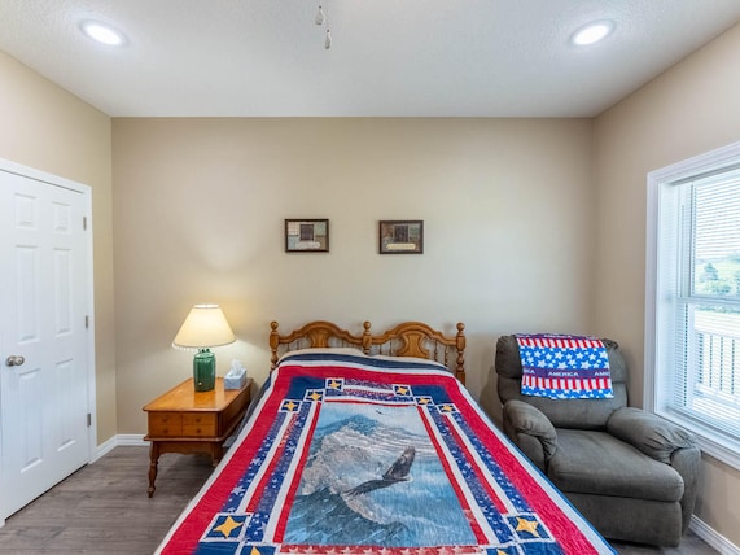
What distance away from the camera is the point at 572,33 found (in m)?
1.83

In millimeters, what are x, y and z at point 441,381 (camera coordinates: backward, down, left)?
(-2401, 745, -504)

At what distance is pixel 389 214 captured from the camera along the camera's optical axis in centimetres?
284

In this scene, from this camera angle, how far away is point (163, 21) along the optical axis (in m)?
1.70

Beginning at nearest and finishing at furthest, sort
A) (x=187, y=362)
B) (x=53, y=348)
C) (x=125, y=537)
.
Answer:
1. (x=125, y=537)
2. (x=53, y=348)
3. (x=187, y=362)

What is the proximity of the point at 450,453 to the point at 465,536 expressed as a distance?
0.49m

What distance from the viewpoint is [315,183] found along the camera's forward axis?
2.83 metres

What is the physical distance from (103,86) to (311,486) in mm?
2896

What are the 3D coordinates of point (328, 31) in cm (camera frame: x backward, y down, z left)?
(-167, -123, 21)

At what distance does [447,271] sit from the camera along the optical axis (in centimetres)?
286

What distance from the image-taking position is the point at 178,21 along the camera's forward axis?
1701 millimetres

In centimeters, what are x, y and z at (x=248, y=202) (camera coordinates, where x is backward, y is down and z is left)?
(-281, -63, 104)

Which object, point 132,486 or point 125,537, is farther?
point 132,486

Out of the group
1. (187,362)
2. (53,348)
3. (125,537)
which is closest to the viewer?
(125,537)

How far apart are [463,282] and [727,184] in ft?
5.40

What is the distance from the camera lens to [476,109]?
2688 millimetres

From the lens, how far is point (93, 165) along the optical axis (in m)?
2.63

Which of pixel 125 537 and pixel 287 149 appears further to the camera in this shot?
pixel 287 149

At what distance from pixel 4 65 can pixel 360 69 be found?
84.4 inches

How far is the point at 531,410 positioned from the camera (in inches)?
85.1

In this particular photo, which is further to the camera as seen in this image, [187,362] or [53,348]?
[187,362]

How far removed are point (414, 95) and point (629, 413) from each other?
2.62m

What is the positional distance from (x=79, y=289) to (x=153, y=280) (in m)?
0.48
